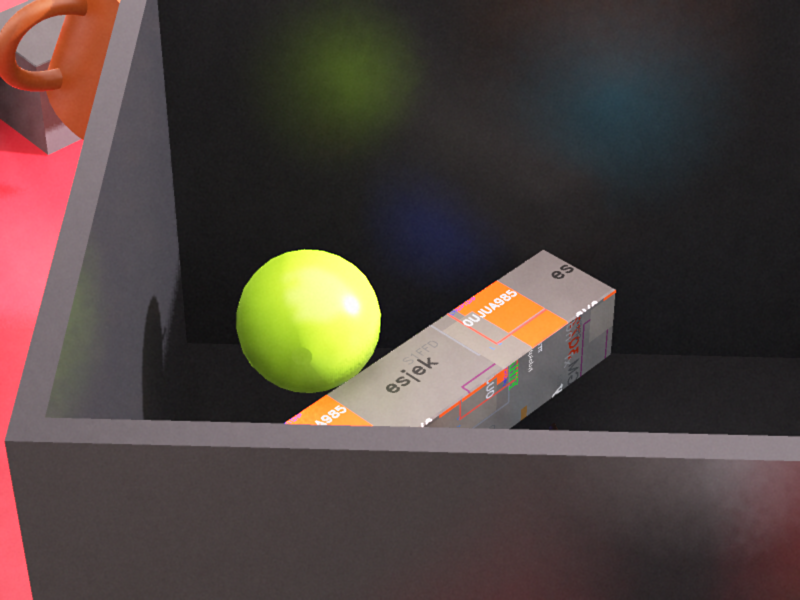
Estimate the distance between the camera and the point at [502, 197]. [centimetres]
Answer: 88.6
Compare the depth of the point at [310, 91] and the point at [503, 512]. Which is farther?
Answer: point at [310, 91]
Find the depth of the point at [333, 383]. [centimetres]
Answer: 80.9
